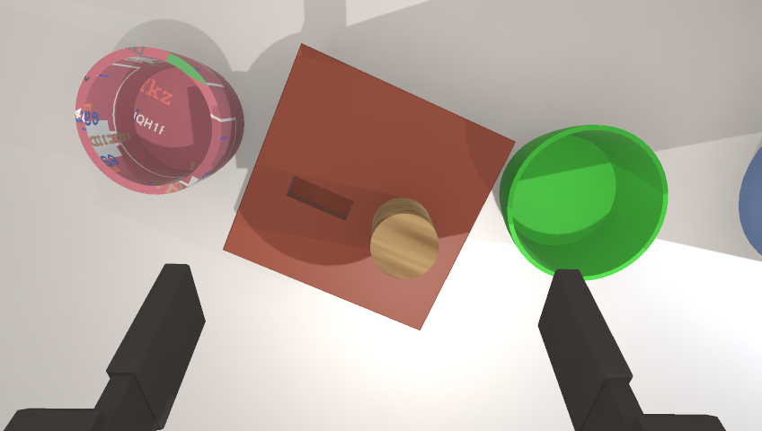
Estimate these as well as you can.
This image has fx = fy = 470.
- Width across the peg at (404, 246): 0.025 m
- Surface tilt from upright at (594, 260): 7 deg
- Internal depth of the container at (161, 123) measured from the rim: 0.034 m
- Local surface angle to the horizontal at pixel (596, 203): 0 deg
